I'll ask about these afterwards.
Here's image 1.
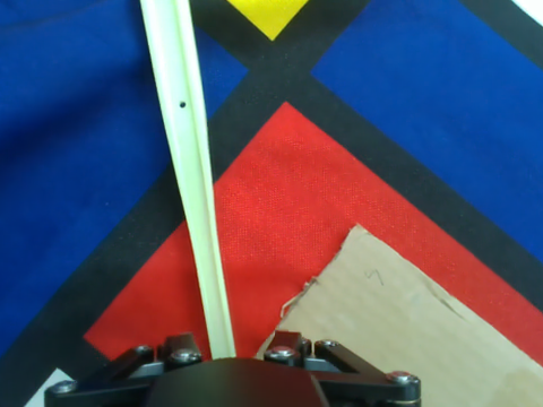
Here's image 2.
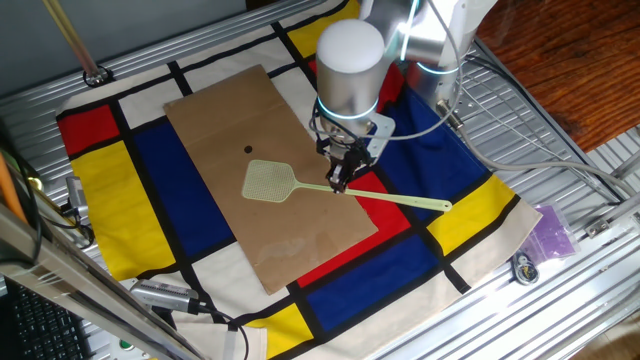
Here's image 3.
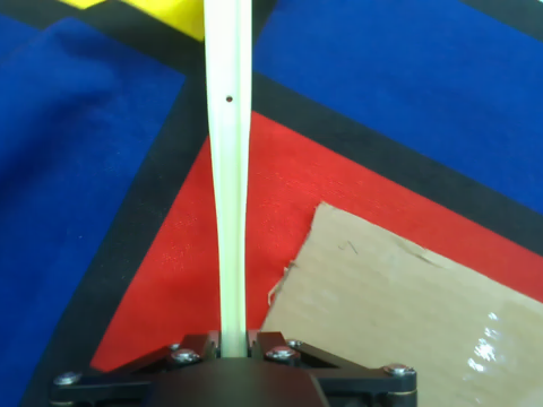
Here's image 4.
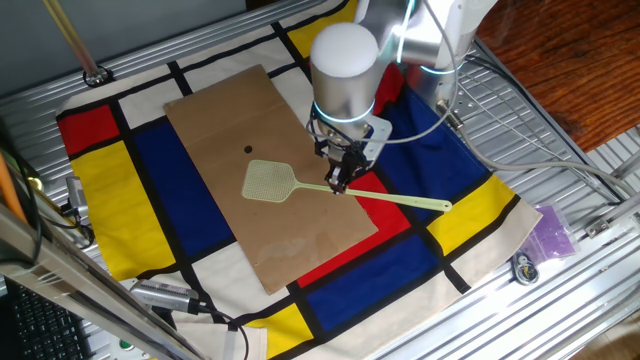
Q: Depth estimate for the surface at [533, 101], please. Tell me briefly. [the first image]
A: Depth: 28.9 cm.
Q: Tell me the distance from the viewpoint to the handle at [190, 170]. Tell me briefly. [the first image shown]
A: Maybe 26.9 cm.
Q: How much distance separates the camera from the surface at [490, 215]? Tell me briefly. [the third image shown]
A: 29.5 cm, roughly.
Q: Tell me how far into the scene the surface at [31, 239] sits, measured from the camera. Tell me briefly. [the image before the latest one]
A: Estimated at 30.1 cm.
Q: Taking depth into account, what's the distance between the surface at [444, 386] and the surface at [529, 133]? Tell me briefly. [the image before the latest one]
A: approx 15.0 cm
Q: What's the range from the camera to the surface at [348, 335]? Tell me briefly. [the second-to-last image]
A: Depth: 30.1 cm.
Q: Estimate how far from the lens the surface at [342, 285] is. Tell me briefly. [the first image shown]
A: Roughly 27.6 cm.
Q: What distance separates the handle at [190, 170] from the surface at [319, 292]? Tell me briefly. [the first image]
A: Just about 9.5 cm.
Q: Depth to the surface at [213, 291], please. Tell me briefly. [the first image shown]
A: Looks like 26.9 cm.
